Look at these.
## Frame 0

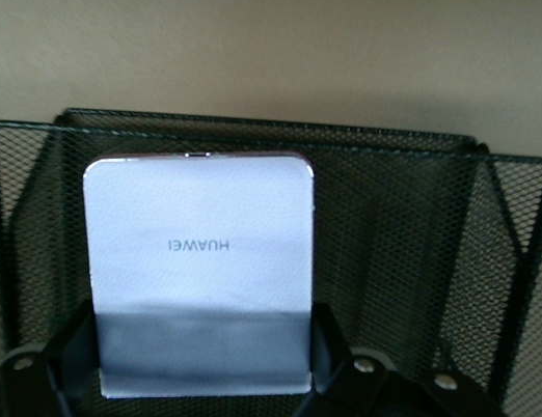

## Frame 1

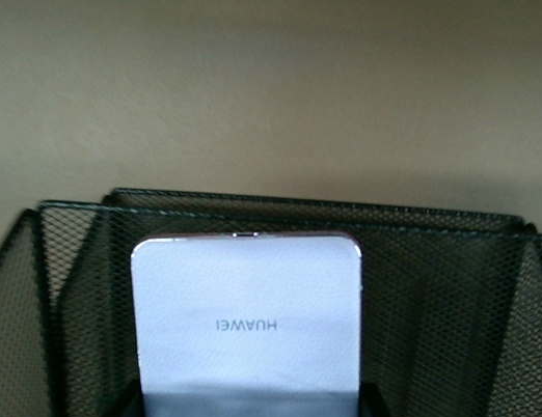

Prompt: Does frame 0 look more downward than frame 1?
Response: yes

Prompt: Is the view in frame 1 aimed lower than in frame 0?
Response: no

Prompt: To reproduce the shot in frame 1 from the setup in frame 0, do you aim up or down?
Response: up

